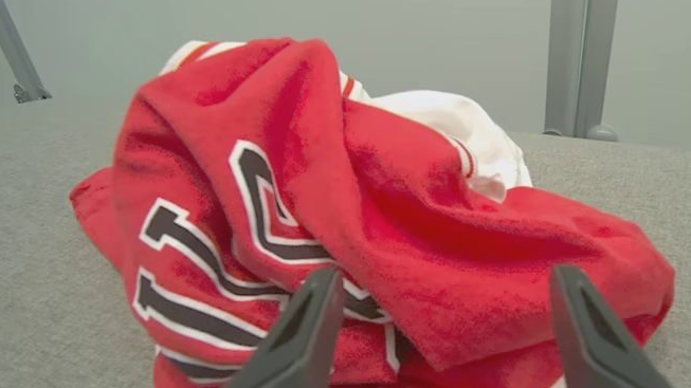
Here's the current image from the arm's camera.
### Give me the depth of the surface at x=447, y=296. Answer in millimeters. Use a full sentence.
The distance between the lens and the surface at x=447, y=296 is 124 mm.

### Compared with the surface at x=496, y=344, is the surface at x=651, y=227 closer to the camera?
No.

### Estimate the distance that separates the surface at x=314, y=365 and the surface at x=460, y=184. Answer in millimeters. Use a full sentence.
The straight-line distance between the surface at x=314, y=365 and the surface at x=460, y=184 is 68 mm.

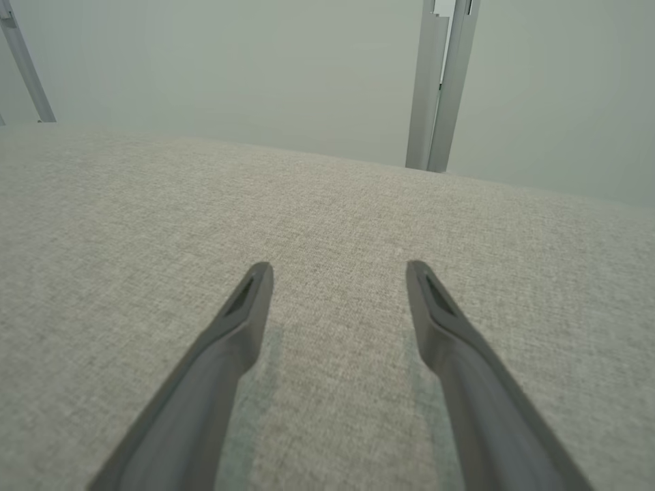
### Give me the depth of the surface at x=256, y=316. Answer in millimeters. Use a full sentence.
The distance between the lens and the surface at x=256, y=316 is 89 mm.

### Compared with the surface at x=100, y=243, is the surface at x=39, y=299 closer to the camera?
Yes.

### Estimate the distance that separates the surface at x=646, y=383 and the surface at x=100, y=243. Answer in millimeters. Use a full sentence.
The straight-line distance between the surface at x=646, y=383 and the surface at x=100, y=243 is 226 mm.

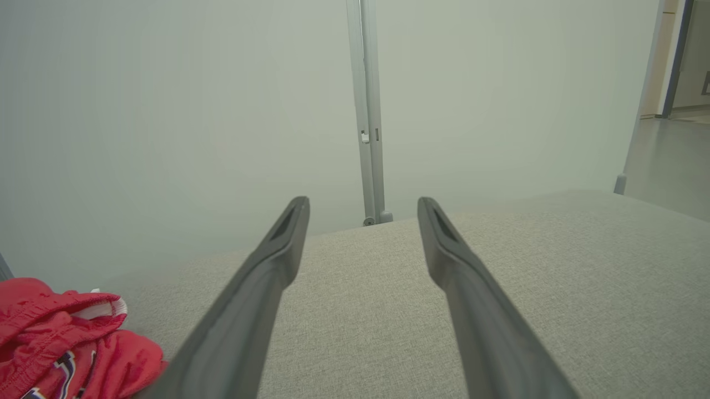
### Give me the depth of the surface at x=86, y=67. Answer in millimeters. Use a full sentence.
The distance between the lens and the surface at x=86, y=67 is 566 mm.

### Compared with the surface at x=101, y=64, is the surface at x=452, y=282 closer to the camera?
Yes.

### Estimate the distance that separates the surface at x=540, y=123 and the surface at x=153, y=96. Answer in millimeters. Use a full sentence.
The straight-line distance between the surface at x=540, y=123 and the surface at x=153, y=96 is 1096 mm.

